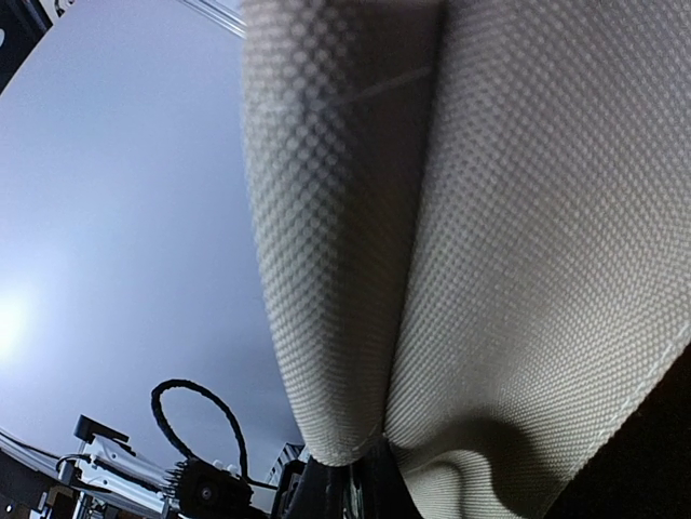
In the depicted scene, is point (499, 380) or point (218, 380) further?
point (218, 380)

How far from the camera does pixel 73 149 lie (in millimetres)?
550

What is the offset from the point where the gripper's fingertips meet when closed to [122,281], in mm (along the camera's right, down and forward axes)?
(-428, -7, 516)

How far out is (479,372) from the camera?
2.52 inches

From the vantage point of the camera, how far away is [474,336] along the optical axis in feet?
0.195

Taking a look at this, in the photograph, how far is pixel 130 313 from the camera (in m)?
0.617

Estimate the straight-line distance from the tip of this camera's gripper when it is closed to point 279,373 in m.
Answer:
0.697

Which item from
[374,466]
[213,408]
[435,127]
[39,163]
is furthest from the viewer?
[213,408]

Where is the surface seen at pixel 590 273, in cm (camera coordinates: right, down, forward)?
(3.8, 0.2, 4.9)

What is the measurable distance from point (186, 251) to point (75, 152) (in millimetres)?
304

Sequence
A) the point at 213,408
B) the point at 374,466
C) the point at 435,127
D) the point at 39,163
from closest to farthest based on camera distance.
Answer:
1. the point at 435,127
2. the point at 374,466
3. the point at 39,163
4. the point at 213,408

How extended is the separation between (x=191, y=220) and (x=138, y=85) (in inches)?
11.70

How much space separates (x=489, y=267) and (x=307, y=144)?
32 mm

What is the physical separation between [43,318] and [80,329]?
0.084 m

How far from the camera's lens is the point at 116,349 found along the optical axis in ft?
1.990

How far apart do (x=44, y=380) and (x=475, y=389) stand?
0.822m

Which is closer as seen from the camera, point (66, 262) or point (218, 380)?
point (66, 262)

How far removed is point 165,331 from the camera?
64.7 centimetres

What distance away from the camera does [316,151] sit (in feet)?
0.136

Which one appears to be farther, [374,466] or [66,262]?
[66,262]

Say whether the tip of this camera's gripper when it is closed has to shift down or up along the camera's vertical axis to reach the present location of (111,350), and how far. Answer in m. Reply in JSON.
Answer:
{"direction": "down", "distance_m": 0.129}

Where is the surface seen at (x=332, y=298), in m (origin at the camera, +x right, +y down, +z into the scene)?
(-0.002, 0.006, 0.051)

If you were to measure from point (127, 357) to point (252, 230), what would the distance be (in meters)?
0.359

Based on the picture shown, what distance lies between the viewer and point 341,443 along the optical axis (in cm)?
6.8

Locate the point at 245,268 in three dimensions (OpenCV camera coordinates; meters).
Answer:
(-0.201, 0.021, 0.708)

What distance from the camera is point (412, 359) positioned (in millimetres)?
63

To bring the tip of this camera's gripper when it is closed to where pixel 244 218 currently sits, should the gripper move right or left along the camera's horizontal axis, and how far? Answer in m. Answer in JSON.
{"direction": "left", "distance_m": 0.203}
